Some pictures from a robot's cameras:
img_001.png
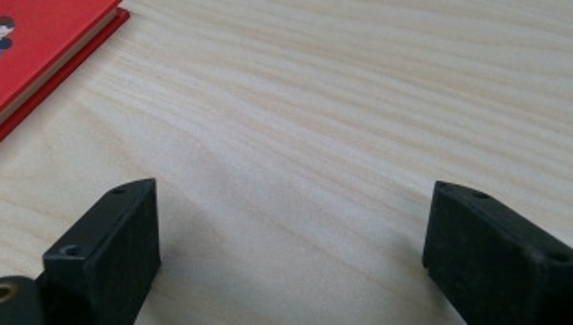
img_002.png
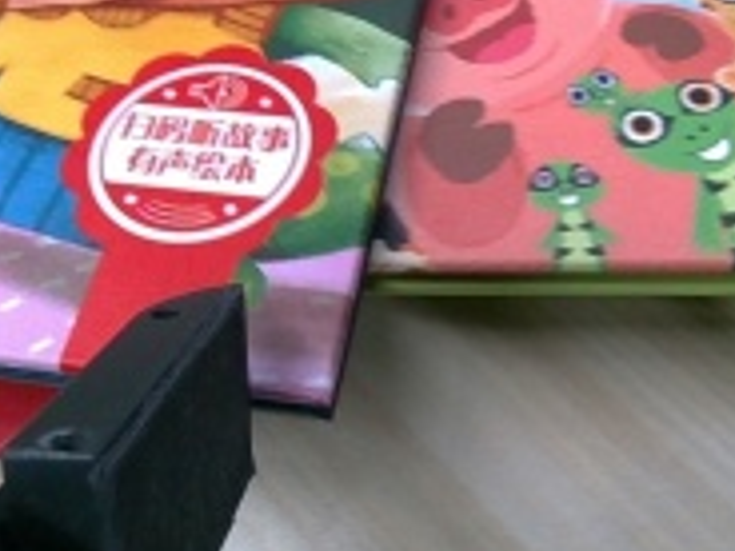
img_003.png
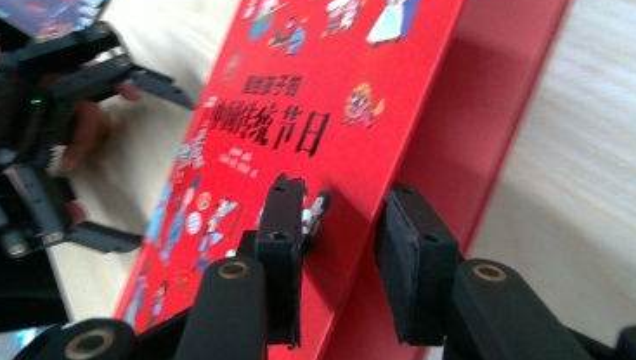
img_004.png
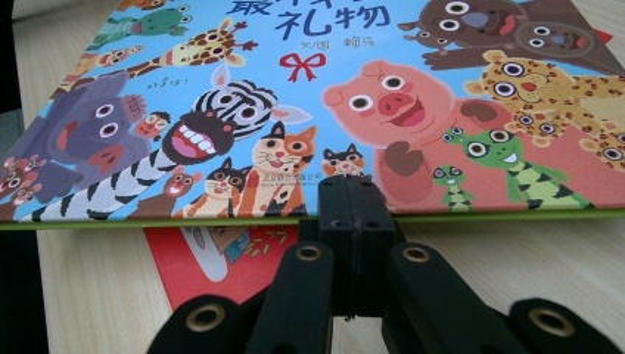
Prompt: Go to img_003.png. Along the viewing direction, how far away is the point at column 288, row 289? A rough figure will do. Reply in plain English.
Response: Looks like 74 mm.

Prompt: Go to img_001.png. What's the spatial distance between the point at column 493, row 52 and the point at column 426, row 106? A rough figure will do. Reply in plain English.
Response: I'd say 40 mm.

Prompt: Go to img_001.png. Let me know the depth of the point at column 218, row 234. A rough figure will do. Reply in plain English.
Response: I'd say 107 mm.

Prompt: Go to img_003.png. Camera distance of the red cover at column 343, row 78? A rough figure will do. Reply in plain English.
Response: Maybe 124 mm.

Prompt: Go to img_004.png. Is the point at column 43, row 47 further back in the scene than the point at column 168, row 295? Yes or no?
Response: Yes.

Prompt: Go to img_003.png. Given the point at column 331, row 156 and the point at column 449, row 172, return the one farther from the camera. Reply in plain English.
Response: The farther one is the point at column 449, row 172.

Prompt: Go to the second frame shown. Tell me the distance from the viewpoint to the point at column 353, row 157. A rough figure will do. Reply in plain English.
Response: Looks like 115 mm.

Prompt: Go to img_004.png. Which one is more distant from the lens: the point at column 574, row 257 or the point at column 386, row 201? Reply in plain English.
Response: The point at column 574, row 257 is further away.

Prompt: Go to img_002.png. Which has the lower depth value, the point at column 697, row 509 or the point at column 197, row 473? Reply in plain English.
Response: The point at column 197, row 473, it seems.

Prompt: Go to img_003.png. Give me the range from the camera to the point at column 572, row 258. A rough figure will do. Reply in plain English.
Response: 130 mm or so.

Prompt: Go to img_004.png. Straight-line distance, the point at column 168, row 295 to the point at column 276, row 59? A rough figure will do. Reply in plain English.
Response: Close to 117 mm.

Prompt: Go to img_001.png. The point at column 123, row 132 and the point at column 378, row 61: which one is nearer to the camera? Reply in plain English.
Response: That would be the point at column 123, row 132.

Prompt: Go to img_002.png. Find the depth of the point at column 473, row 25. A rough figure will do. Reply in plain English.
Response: 139 mm or so.

